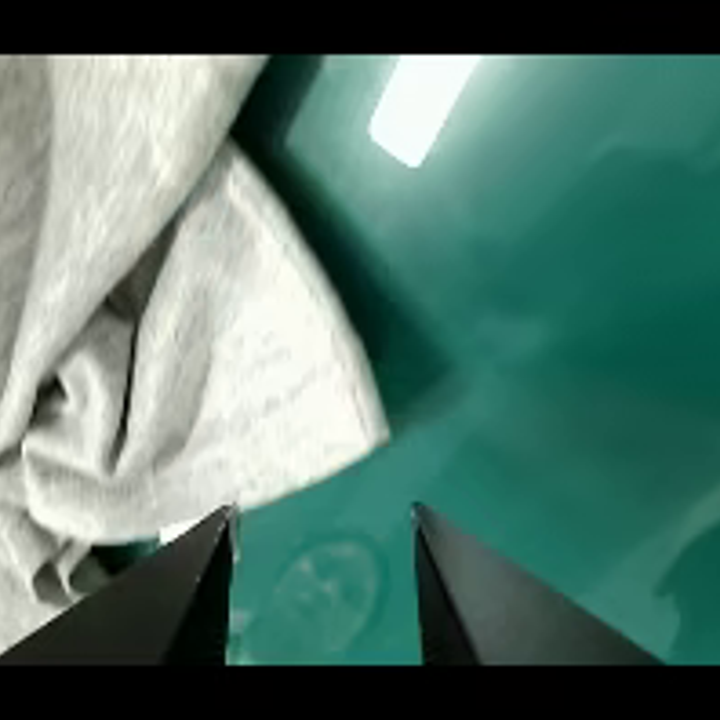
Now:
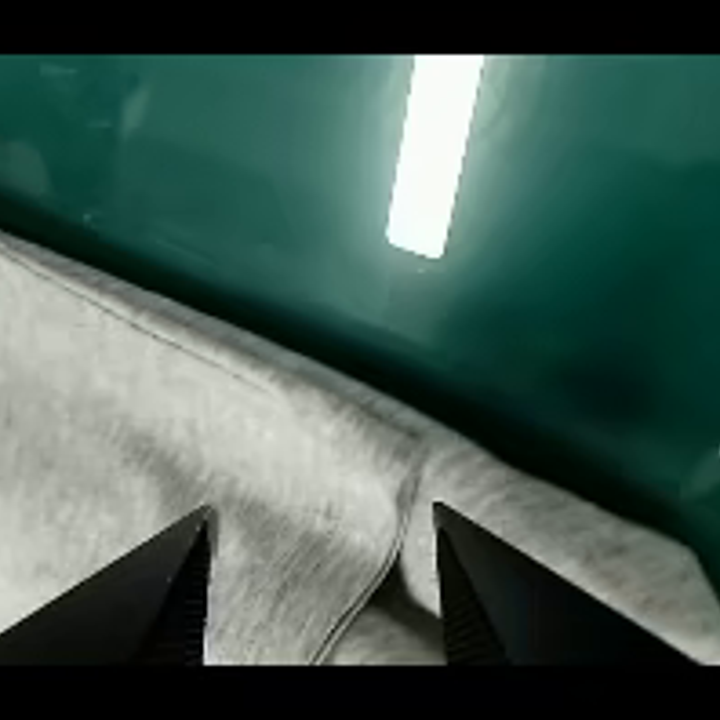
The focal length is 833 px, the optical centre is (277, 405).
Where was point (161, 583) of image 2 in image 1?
on the gripper
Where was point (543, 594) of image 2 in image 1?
on the gripper
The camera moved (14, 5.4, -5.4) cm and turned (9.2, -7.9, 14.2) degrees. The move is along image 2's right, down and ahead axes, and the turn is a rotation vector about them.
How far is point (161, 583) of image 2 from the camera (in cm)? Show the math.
Match in image 1: it moves with the camera, so can't triangulate
Depth by eye ≈ 12.8 cm
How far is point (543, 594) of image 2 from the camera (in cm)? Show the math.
Match in image 1: it moves with the camera, so can't triangulate
Depth by eye ≈ 12.7 cm
